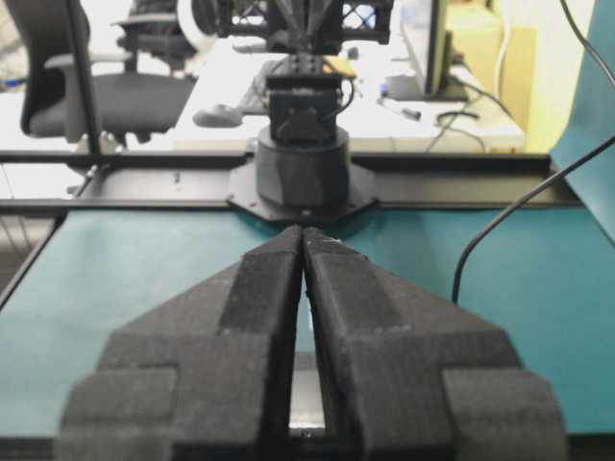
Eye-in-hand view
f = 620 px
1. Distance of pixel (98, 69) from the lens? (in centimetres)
Around 226.5 centimetres.
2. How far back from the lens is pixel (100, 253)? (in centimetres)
Around 73.1 centimetres.
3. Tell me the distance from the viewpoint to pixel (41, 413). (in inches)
Around 20.2 inches.
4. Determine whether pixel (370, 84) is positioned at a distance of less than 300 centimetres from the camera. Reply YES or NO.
YES.
